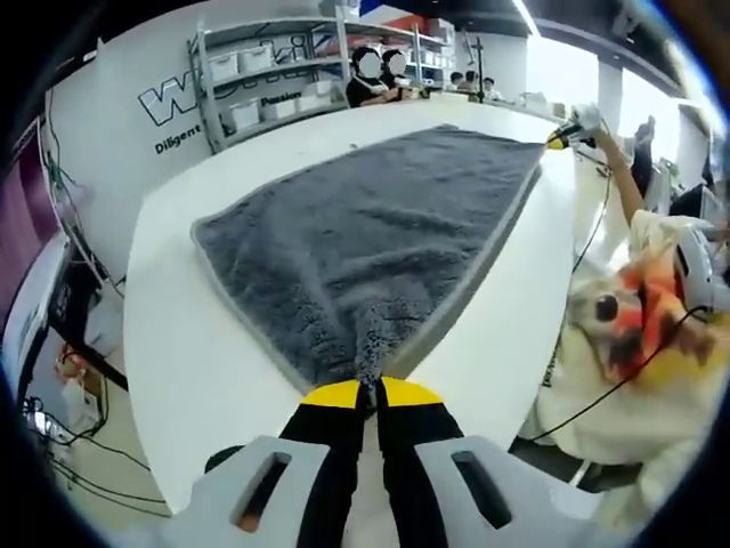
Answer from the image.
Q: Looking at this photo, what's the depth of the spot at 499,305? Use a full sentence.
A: In this image, the depth of the spot at 499,305 is roughly 168 mm.
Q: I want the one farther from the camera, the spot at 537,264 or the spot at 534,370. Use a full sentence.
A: Of the spot at 537,264 and the spot at 534,370, the one farther from the camera is the spot at 537,264.
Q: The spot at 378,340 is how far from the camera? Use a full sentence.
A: The spot at 378,340 has a depth from the camera of 140 mm.
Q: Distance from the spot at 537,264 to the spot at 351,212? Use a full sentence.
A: As the crow flies, the spot at 351,212 to the spot at 537,264 is 200 mm.
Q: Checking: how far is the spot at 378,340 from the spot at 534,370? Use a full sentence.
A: Between the spot at 378,340 and the spot at 534,370, the distance is 110 mm.
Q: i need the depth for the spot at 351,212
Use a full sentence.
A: In this image, the depth of the spot at 351,212 is roughly 253 mm.
